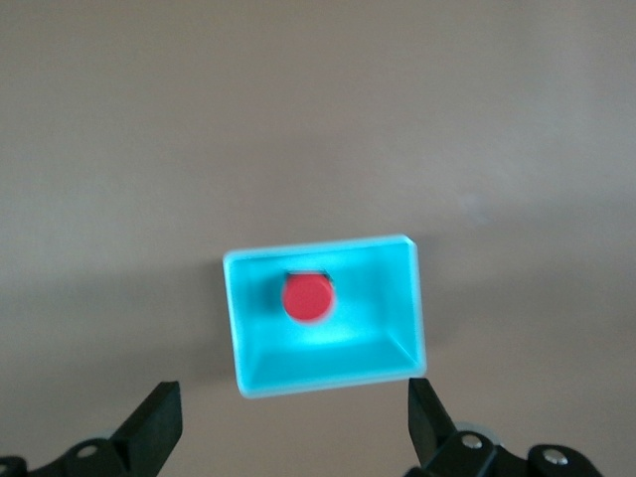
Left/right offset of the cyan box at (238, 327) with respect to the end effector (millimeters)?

Left 53 mm

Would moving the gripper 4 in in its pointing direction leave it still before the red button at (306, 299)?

Yes

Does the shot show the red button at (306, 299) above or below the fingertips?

Above

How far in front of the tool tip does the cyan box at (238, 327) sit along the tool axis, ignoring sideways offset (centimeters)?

13.2 cm

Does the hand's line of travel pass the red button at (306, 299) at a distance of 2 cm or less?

Yes

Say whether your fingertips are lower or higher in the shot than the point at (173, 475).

Higher

